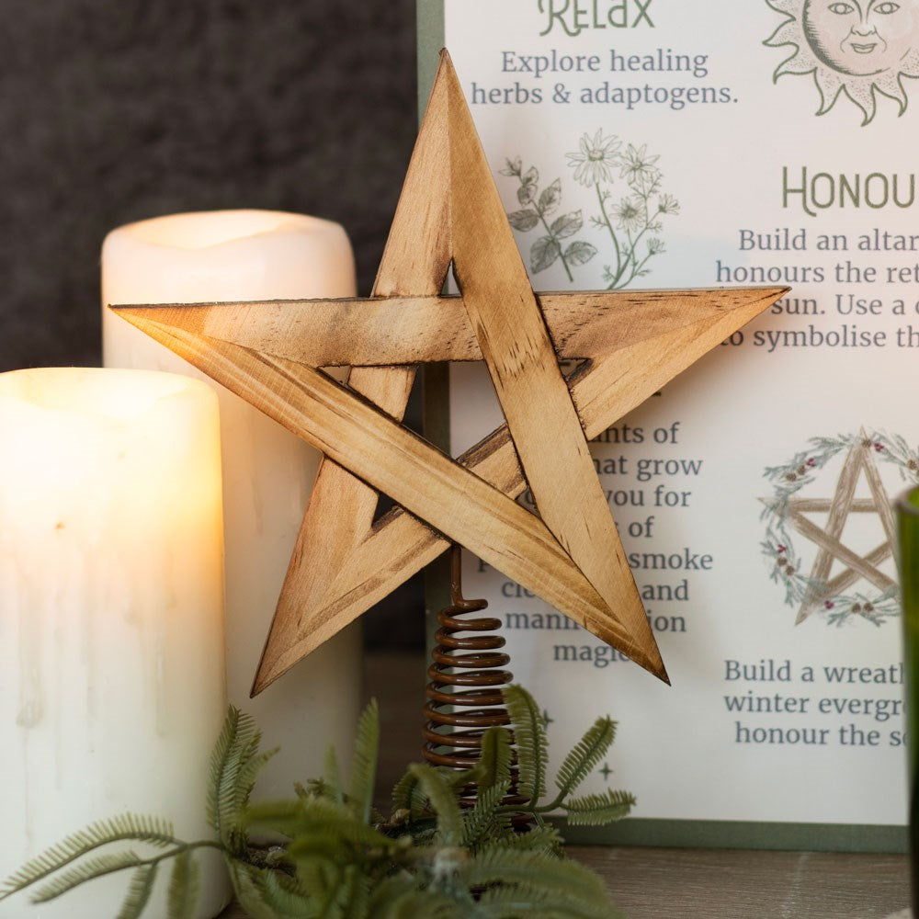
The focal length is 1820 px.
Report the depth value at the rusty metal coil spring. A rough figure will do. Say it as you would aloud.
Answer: four hundred ninety-nine millimetres
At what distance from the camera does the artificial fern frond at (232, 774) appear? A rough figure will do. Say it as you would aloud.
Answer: four hundred sixty-five millimetres
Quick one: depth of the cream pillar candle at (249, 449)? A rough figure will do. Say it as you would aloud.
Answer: five hundred fifteen millimetres
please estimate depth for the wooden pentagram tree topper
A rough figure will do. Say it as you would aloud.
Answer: four hundred ninety-three millimetres
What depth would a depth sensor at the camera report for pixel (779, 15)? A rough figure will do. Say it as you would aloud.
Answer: five hundred nine millimetres
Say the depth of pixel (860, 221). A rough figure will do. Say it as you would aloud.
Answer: five hundred thirteen millimetres
